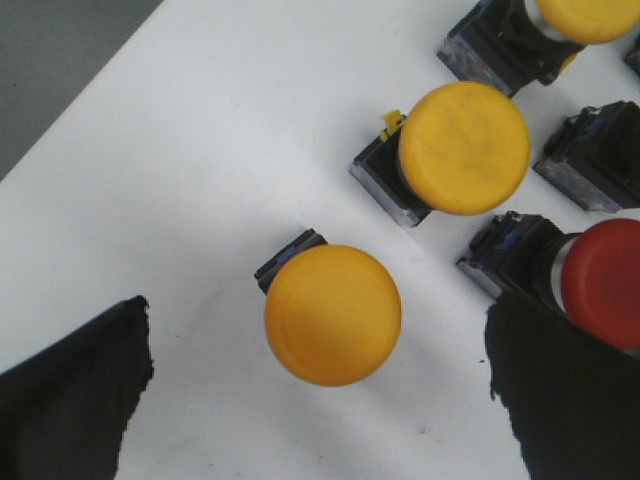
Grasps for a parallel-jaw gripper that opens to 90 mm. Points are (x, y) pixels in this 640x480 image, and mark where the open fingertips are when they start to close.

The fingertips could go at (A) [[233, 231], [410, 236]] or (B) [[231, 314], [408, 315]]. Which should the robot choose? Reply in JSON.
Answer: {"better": "B", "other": "slips"}

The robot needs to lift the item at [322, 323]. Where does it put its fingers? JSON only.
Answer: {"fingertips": [[248, 365], [391, 241]]}

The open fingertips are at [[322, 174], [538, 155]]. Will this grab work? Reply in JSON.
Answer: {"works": true}

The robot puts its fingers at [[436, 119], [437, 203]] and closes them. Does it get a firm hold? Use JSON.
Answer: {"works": false, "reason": "too_narrow"}

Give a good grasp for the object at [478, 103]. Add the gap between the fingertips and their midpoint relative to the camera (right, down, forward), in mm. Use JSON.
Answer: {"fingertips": [[399, 79], [465, 244]], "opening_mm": 61, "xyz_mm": [39, -19, 169]}

